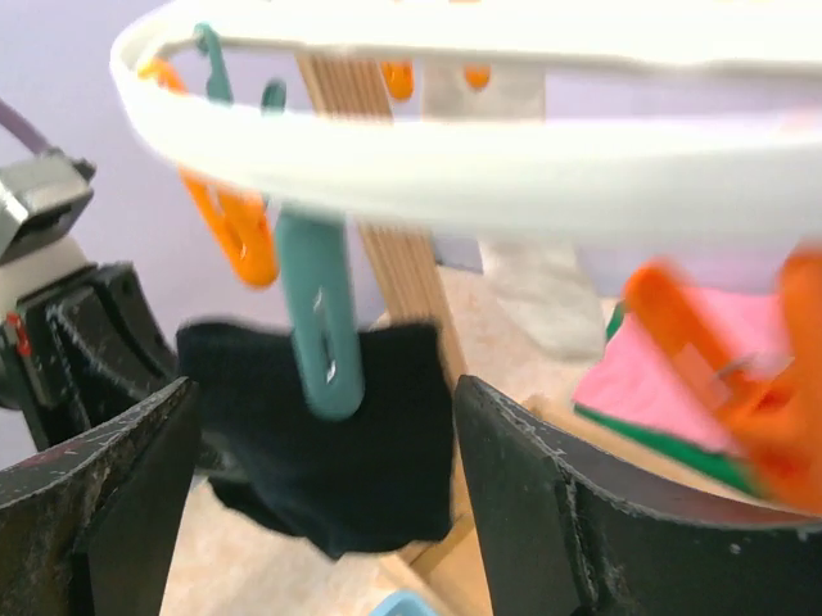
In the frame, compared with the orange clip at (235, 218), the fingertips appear lower.
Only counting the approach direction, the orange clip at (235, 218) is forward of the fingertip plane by 7 centimetres.
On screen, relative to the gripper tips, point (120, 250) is higher.
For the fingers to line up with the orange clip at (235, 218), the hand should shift 3 centimetres to the left.
